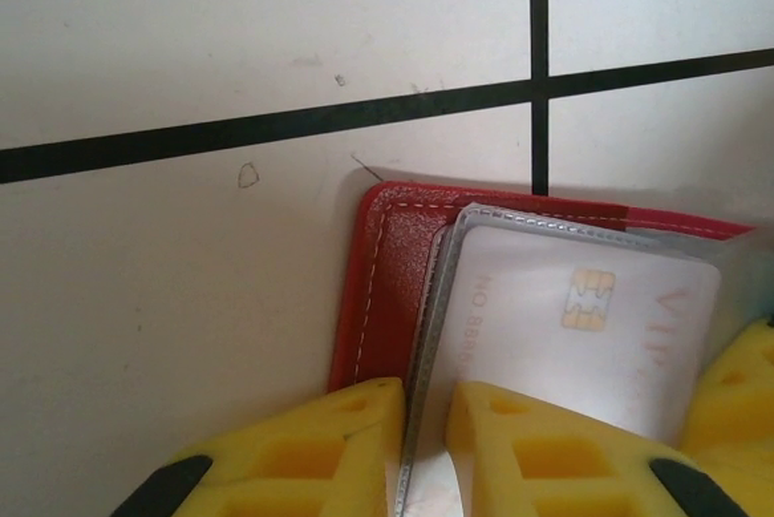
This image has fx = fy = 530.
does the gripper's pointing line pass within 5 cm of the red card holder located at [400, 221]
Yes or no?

yes

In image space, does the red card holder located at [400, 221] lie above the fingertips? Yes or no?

yes

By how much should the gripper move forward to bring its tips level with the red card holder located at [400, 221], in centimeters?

0.6 cm

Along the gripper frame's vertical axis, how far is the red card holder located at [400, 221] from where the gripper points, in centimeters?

up 3.3 cm

